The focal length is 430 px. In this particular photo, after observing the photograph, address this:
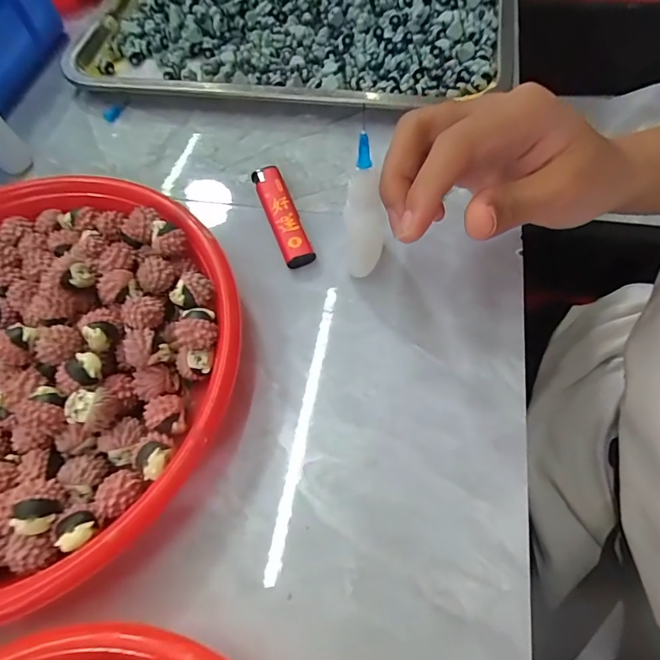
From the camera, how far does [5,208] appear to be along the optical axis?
267mm

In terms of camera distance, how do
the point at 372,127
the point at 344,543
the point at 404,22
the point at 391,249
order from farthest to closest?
the point at 404,22
the point at 372,127
the point at 391,249
the point at 344,543

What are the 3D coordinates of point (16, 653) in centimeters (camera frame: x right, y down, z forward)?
(-11.4, 11.8, 15.8)

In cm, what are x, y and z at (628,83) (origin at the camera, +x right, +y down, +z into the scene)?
(51.4, -42.5, 74.5)

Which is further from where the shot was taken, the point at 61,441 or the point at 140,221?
the point at 140,221

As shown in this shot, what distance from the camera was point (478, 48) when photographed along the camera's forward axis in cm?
32.4

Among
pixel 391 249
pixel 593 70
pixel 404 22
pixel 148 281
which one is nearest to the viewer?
pixel 148 281

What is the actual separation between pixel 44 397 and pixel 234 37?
0.32 meters

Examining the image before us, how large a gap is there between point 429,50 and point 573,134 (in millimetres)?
199

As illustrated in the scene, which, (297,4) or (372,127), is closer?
(372,127)

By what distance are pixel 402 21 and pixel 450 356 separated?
0.942 ft

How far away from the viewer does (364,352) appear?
234 millimetres

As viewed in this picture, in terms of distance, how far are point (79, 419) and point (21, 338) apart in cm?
5.8

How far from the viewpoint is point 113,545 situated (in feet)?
0.56

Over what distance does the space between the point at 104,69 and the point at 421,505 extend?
1.330 feet

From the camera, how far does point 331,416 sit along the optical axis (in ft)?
0.71

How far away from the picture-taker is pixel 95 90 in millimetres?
333

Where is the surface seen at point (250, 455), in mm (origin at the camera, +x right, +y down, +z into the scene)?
(-39, 61, 211)

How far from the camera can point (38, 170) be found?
317 millimetres

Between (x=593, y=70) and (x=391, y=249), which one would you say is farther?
(x=593, y=70)

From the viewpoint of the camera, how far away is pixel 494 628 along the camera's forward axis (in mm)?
175

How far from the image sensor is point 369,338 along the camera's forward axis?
0.24 metres

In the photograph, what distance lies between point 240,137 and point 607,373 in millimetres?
329
